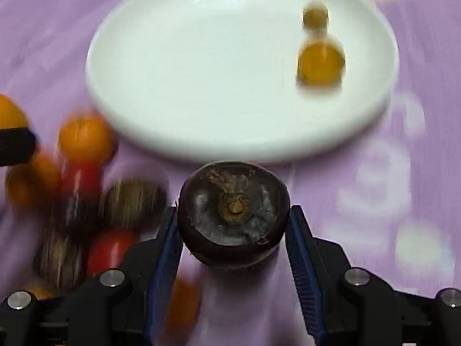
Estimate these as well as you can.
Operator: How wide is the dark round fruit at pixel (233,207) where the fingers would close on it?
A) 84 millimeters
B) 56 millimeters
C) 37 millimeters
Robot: C) 37 millimeters
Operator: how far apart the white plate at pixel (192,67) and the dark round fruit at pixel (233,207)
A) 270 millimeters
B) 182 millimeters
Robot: B) 182 millimeters
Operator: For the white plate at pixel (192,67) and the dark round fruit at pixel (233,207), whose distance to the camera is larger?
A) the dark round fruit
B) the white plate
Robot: B) the white plate
